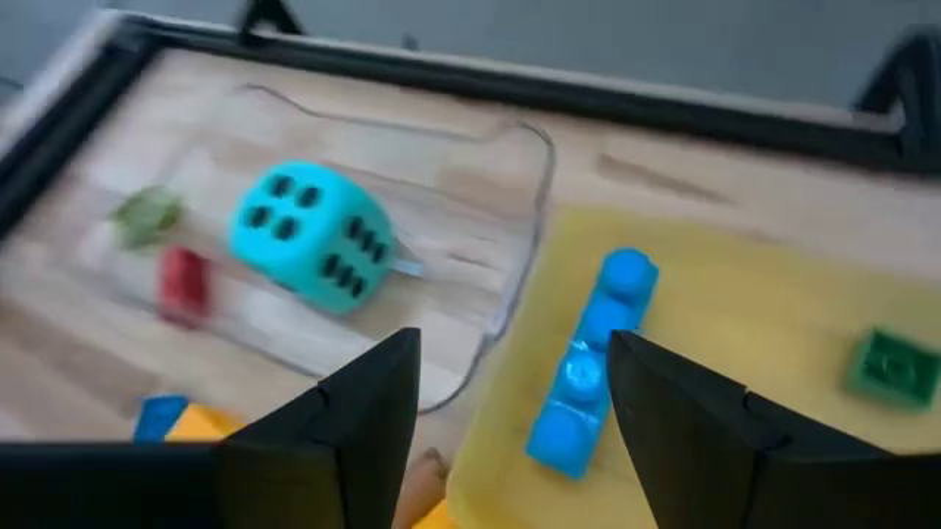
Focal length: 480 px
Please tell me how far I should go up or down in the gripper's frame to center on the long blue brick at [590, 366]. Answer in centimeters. Down: 7.9 centimeters
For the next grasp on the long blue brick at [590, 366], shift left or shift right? Right
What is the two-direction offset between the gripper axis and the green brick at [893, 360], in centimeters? Right: 20.9 centimeters, then down: 7.7 centimeters
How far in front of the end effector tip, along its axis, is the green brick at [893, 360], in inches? About 4.7 inches
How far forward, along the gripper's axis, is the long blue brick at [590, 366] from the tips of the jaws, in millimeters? About 117 millimeters
